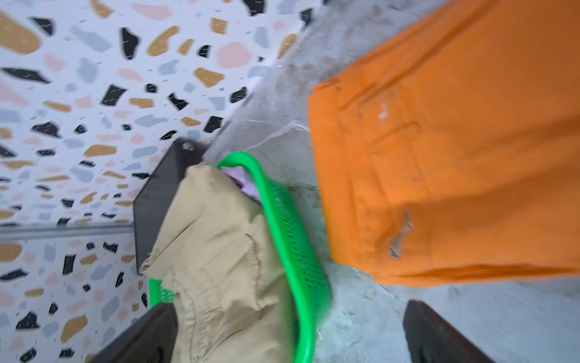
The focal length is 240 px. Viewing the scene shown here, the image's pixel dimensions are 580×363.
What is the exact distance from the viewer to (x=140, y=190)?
2.290 feet

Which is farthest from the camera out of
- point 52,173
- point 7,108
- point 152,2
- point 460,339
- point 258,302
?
point 52,173

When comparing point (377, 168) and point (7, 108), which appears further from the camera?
point (7, 108)

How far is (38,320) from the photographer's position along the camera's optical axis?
2.049ft

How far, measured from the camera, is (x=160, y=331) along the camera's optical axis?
8.6 centimetres

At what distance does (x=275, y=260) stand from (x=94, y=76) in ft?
1.285

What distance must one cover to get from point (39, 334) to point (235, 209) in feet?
2.326

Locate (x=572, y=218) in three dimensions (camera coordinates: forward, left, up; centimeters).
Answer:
(15.2, -18.0, -2.2)

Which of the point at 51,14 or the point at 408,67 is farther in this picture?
the point at 51,14

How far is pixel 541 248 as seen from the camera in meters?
0.161

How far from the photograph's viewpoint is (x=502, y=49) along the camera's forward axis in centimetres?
19.3

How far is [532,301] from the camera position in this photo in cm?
20.2

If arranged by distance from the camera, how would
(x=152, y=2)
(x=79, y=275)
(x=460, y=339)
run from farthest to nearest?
(x=79, y=275) → (x=152, y=2) → (x=460, y=339)

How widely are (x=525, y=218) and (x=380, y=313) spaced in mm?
177

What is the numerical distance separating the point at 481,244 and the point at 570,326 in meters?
0.101

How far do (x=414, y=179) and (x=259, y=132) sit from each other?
296mm

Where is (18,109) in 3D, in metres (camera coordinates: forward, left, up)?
(0.389, 0.435, 0.108)

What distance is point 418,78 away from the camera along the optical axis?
240 mm

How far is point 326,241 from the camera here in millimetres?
341

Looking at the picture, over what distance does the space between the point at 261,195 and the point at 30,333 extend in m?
0.754

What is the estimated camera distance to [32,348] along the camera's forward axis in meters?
0.600

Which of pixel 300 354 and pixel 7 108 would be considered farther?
pixel 7 108

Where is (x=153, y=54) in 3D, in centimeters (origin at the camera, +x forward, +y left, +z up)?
(38.3, 21.8, 18.9)
